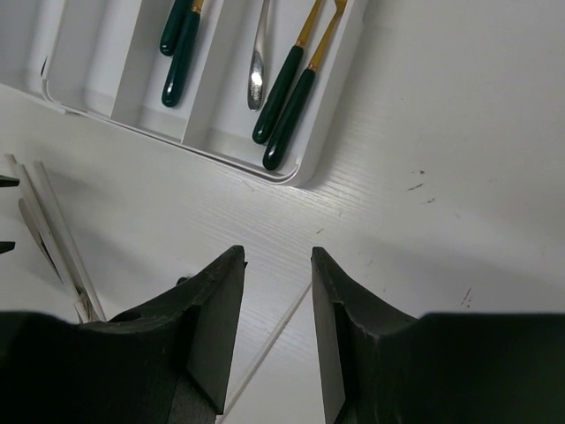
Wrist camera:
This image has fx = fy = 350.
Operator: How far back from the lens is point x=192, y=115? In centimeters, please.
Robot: 28.0 centimeters
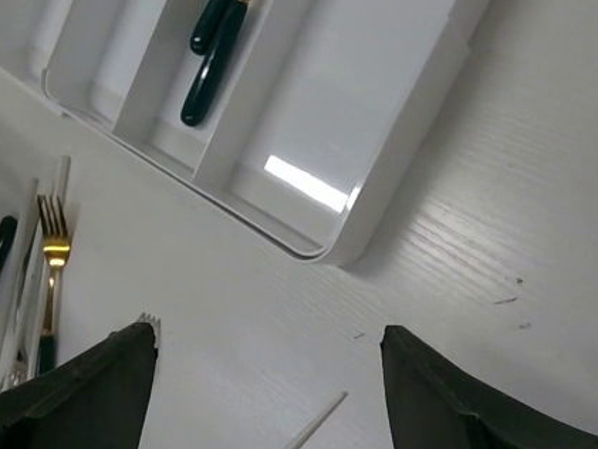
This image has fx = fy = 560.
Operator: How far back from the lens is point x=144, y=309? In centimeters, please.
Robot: 39.4 centimeters
